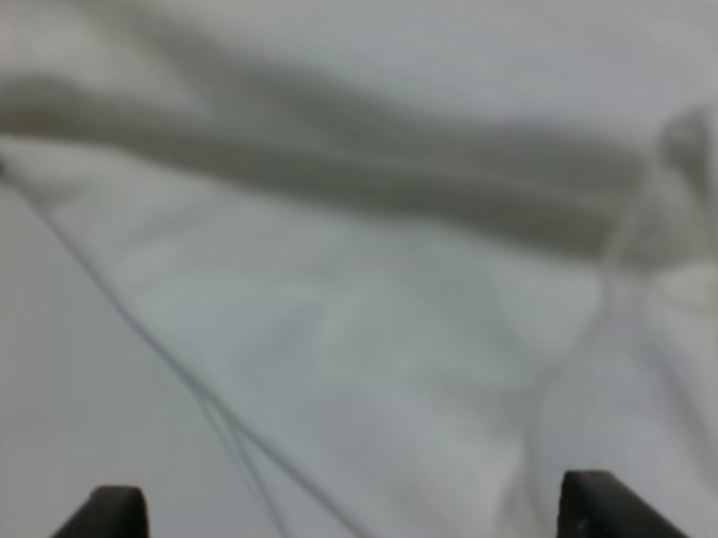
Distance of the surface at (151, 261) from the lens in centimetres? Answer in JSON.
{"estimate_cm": 25.2}

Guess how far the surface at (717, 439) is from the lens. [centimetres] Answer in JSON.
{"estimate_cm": 19.2}

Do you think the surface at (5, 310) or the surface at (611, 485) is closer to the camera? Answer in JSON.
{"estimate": "surface at (611, 485)"}

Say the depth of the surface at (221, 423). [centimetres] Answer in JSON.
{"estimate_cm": 24.0}

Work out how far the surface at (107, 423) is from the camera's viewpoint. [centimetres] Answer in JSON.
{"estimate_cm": 25.3}

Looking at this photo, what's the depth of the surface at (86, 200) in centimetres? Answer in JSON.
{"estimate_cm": 26.0}

